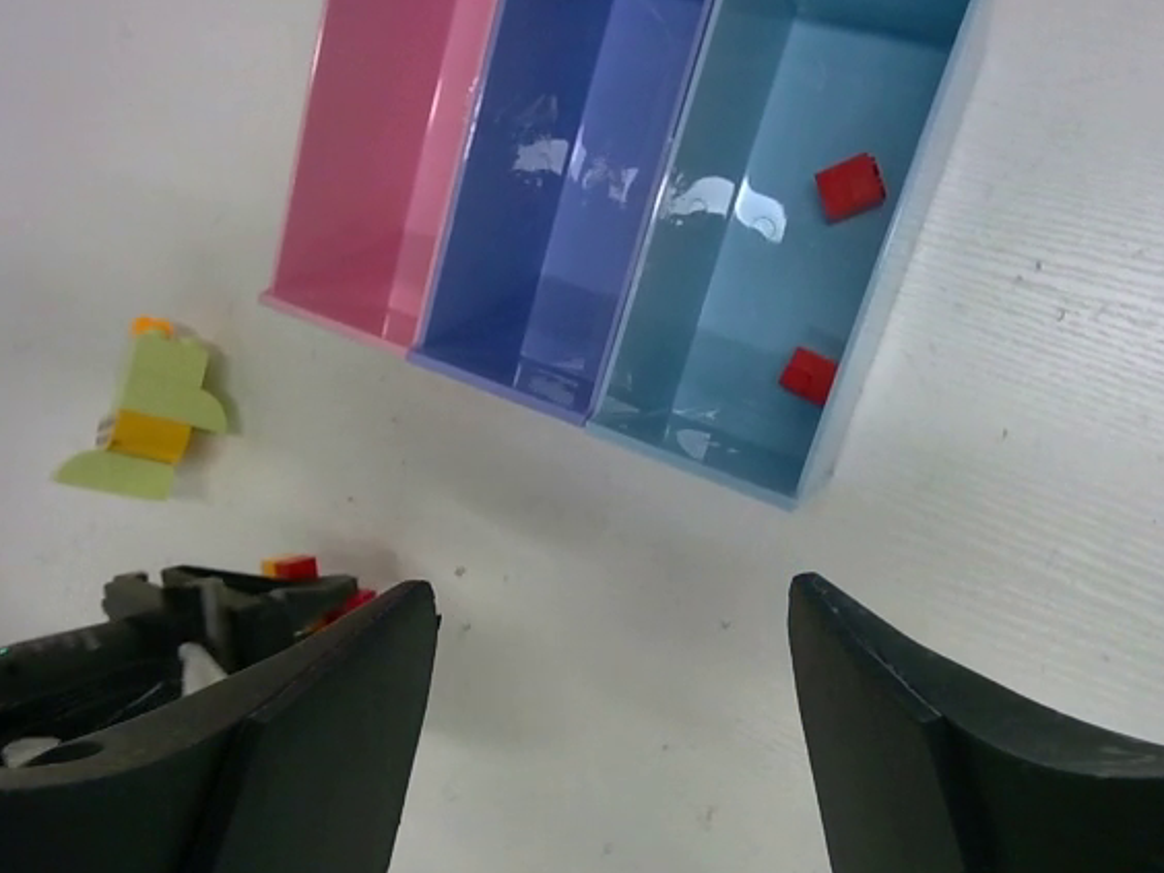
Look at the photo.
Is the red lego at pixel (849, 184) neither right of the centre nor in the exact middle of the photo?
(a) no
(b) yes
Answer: a
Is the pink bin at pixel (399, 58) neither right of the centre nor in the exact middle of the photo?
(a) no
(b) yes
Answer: b
